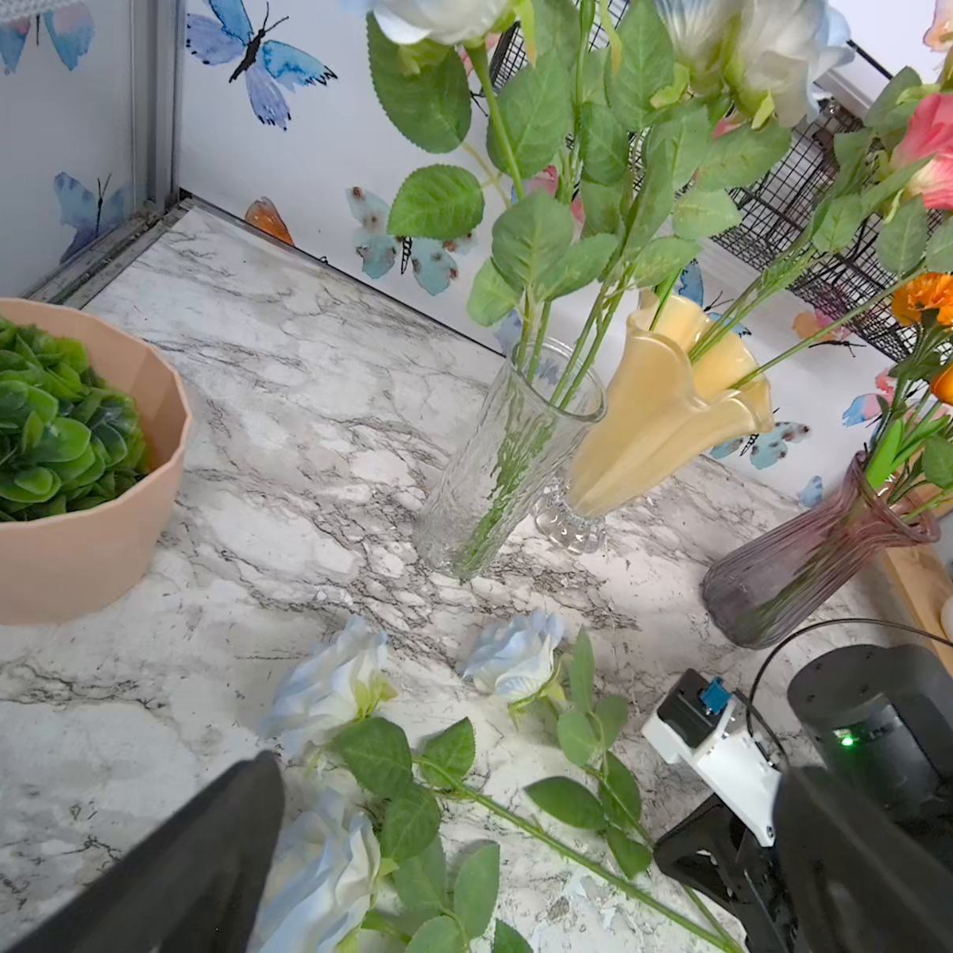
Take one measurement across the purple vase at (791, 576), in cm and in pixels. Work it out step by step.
Physical size: about 19.8 cm
Endpoints: (721, 630), (887, 504)
Apparent size = sqrt((887 - 721)^2 + (630 - 504)^2) = 208 px
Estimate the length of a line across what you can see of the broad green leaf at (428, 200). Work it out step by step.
Physical size: about 4.4 cm
Endpoints: (395, 197), (482, 206)
Apparent size = sqrt((482 - 395)^2 + (206 - 197)^2) = 87 px
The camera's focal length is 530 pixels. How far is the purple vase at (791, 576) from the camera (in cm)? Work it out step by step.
Depth = focal length * physical size / apparent size = 530 * 19.8 / 208 = 50.5 cm
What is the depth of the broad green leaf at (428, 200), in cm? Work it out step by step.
Depth = focal length * physical size / apparent size = 530 * 4.4 / 87 = 26.8 cm
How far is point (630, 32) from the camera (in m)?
0.246
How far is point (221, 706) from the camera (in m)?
0.327
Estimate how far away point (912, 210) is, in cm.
39.2
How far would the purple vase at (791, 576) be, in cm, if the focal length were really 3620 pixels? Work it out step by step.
Depth = focal length * physical size / apparent size = 3620 * 19.8 / 208 = 344.6 cm
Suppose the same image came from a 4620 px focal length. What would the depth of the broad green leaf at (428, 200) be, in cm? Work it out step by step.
Depth = focal length * physical size / apparent size = 4620 * 4.4 / 87 = 233.7 cm
